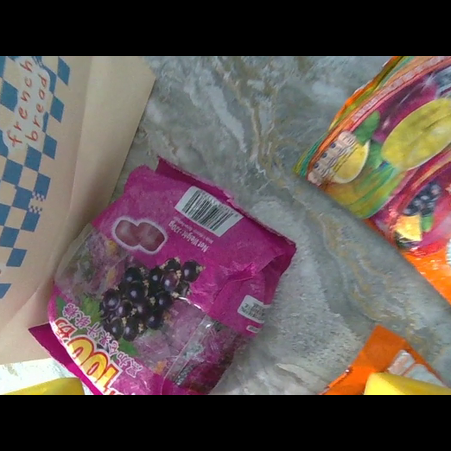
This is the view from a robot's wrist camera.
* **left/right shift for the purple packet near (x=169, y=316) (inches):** 1.3 left
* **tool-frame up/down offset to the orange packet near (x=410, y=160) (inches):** 1.6 up
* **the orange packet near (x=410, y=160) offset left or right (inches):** 4.6 right
